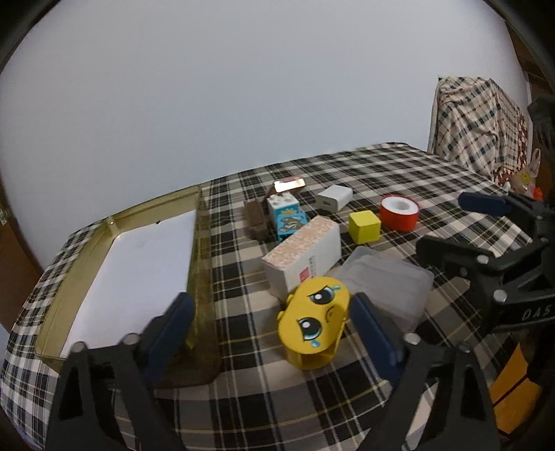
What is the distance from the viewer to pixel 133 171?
431mm

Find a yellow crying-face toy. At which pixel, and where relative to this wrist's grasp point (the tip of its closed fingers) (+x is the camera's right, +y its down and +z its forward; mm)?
(314,328), offset (23, 15, -24)

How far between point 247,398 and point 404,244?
0.204m

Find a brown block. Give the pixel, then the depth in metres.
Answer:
(255, 220), 0.266 metres

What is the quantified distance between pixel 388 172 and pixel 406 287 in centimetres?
34.4

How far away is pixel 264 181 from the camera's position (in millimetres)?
417

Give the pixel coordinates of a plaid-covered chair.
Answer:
(478,121)

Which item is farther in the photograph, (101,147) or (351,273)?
(101,147)

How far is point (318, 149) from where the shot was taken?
1.724ft

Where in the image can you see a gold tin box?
[199, 263]

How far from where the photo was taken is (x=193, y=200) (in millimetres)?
332

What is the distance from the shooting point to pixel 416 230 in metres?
0.213

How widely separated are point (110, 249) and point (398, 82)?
86.2 cm

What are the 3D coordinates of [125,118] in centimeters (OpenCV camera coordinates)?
(-34.5, -28.2, 35.5)

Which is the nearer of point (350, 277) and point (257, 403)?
point (257, 403)

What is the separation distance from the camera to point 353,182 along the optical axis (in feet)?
1.156

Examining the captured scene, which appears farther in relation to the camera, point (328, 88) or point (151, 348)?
point (328, 88)

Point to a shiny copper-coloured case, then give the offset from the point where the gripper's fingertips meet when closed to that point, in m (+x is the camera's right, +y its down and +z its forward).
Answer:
(289, 183), offset (0.023, -0.101, 0.124)

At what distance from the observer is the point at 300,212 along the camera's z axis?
0.243 m

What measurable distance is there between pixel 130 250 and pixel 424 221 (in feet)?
1.379

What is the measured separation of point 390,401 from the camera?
3.9 centimetres

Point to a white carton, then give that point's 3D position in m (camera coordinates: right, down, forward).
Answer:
[301, 256], at (0.022, 0.014, 0.154)

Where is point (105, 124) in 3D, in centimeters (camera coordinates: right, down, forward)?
(-40.4, -27.6, 34.1)
